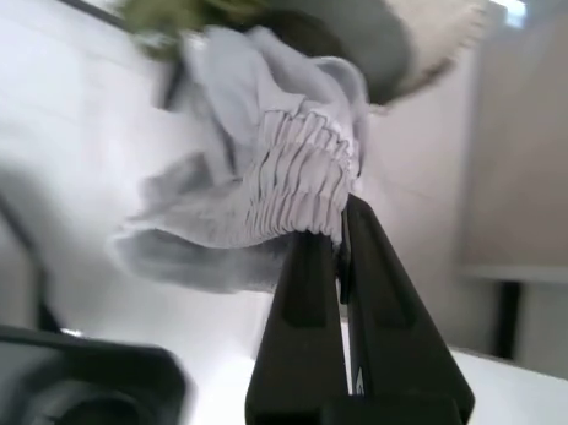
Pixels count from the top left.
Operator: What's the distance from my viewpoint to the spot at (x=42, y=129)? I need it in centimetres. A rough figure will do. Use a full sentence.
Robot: The spot at (x=42, y=129) has a depth from the camera of 79 cm.
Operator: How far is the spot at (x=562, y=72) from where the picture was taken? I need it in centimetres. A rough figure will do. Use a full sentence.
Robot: Seen from the camera, the spot at (x=562, y=72) lies at a depth of 106 cm.
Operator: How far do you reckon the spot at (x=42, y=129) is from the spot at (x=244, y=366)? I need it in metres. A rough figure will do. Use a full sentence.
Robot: The spot at (x=244, y=366) lies at a distance from the spot at (x=42, y=129) of about 0.66 m.
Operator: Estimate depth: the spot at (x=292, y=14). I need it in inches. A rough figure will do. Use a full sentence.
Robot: The depth of the spot at (x=292, y=14) is 35 in.
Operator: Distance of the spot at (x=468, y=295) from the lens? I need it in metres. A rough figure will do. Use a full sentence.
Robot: The z-distance from the camera to the spot at (x=468, y=295) is 1.20 m.
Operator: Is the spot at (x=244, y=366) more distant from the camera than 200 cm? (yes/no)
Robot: No.
